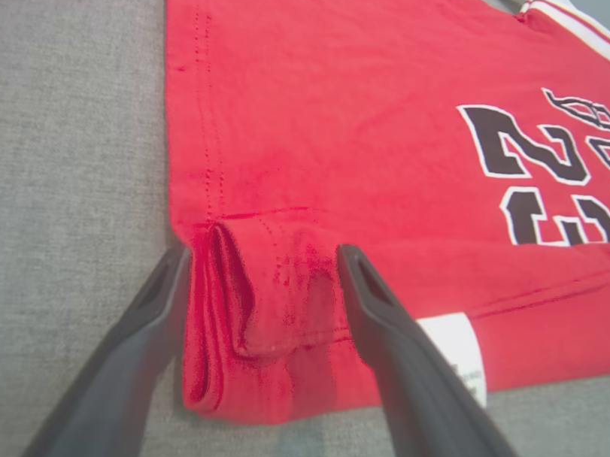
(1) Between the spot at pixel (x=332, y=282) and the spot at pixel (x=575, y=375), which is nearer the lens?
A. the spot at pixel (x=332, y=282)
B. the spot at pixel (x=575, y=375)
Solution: A
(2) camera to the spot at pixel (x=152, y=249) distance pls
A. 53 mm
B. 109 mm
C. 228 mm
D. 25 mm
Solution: B
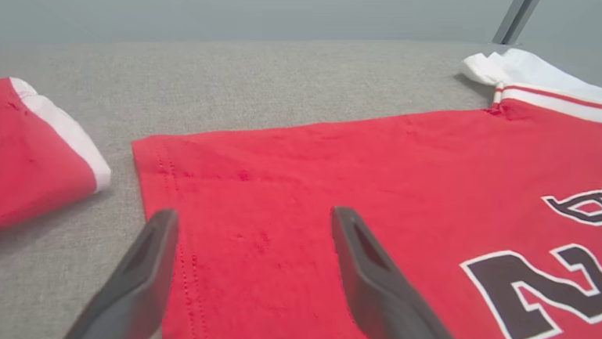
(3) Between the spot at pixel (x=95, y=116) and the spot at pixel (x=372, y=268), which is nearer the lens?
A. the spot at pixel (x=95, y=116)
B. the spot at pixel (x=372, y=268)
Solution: B
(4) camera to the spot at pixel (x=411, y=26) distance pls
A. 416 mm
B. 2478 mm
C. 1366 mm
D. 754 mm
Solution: D
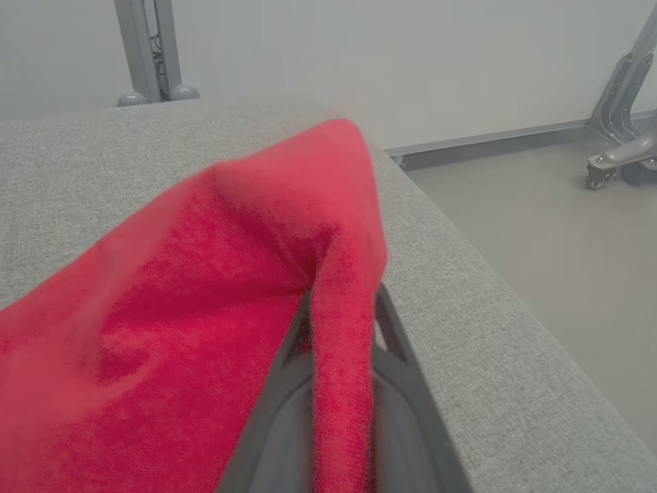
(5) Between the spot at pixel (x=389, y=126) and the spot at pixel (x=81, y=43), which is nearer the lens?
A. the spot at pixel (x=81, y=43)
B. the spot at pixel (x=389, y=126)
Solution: A
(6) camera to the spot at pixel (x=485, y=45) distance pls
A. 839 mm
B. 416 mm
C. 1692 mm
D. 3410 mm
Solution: A
